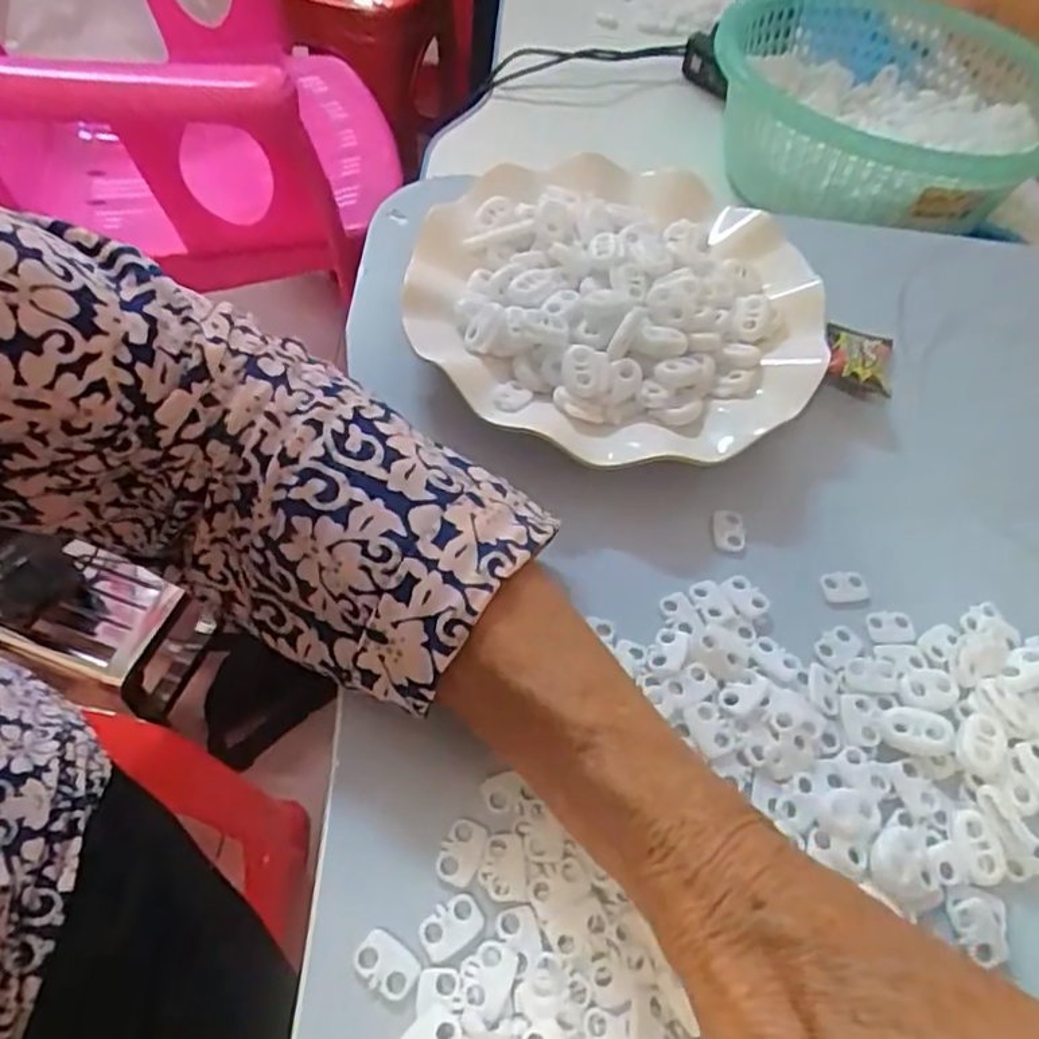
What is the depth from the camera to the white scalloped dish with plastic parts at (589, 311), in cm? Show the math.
Edge pixels: (400, 305), (826, 305)
True size across the line of sight ≈ 19.7 cm
Size in pixels = 826 − 400 = 426 px
Focal length ≈ 760 px
Distance from the camera = focal length × true size / size in pixels = 760 × 19.7 / 426 = 35.1 cm
